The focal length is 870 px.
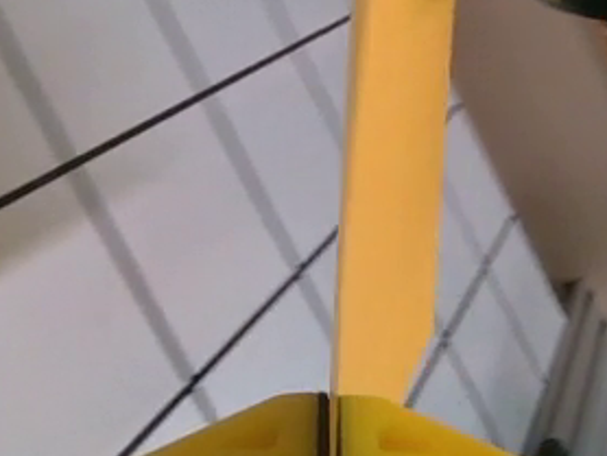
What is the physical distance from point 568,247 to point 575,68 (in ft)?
0.54

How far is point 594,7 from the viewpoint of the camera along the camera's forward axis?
26.1 centimetres

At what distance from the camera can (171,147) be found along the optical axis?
1.274 ft

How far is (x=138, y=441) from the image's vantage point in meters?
0.33

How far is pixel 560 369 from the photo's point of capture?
2.206 feet

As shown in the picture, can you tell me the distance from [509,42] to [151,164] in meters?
0.44

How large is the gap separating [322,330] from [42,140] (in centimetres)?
17.6

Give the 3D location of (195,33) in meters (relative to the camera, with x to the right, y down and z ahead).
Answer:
(-0.054, -0.098, 0.428)

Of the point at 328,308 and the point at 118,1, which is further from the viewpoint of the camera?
the point at 328,308

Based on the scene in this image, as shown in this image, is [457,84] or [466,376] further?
[457,84]

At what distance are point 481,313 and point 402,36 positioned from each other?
1.528 feet

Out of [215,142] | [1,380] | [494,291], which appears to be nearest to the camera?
[1,380]

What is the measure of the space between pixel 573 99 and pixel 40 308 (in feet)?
1.78

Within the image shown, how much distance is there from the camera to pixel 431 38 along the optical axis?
0.16m

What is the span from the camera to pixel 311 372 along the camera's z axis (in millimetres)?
422

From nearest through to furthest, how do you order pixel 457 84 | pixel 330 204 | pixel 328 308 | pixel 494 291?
pixel 328 308
pixel 330 204
pixel 494 291
pixel 457 84

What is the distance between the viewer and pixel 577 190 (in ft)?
2.48

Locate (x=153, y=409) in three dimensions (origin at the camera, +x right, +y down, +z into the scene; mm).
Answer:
(-56, 68, 338)

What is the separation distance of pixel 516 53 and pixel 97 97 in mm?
463

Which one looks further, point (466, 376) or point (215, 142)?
point (466, 376)

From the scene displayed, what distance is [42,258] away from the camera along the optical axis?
31.6cm

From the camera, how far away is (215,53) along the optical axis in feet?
1.43

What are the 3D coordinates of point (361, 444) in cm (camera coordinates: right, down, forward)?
(0.5, 1.9, 8.1)
